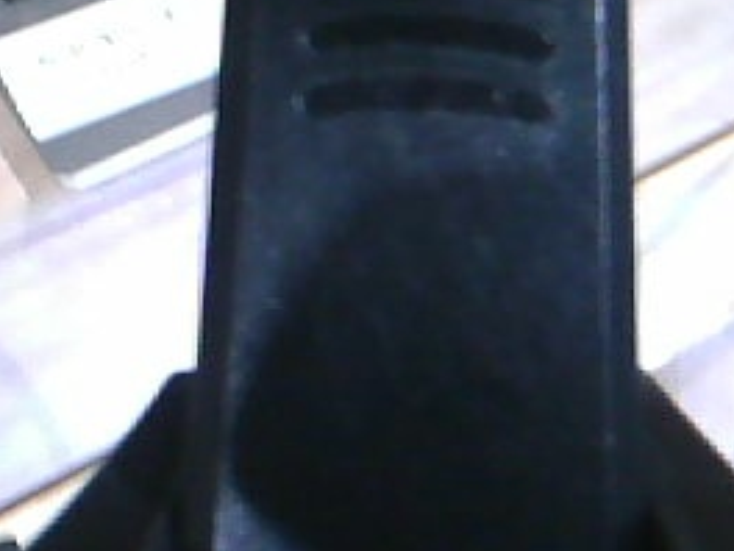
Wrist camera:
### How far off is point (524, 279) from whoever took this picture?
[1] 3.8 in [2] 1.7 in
[1]

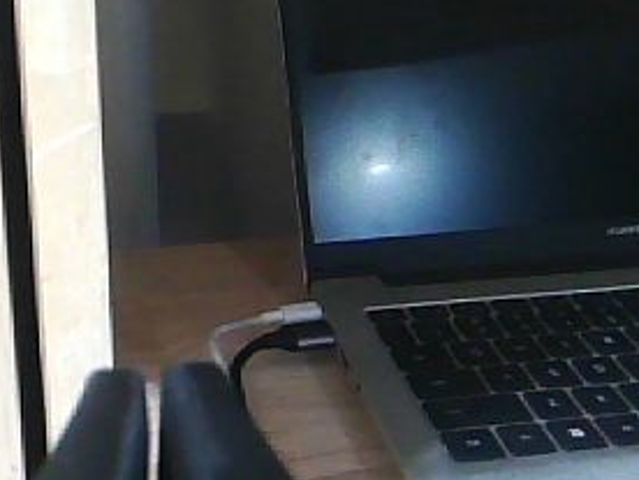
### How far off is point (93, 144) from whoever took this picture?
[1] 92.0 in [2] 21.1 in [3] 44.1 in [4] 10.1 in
[4]

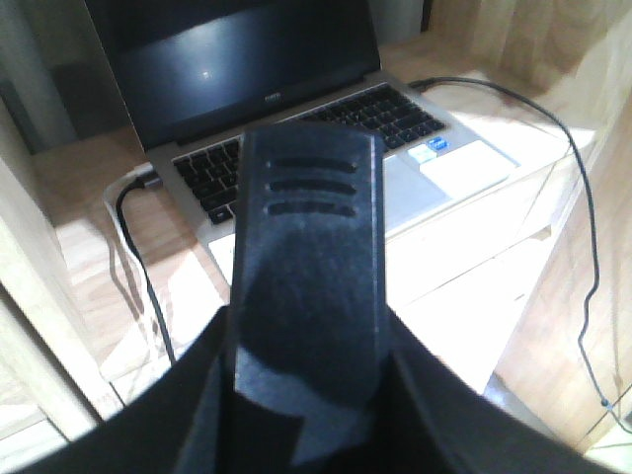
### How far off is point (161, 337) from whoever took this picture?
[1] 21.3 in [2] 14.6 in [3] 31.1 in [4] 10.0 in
[2]

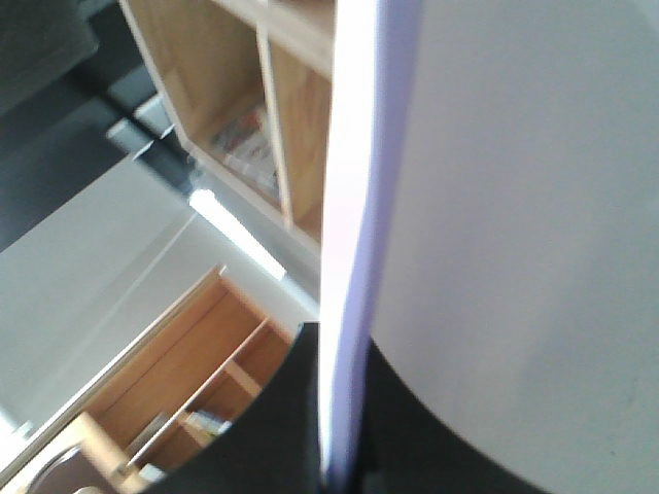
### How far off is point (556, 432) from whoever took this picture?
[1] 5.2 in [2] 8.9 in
[2]

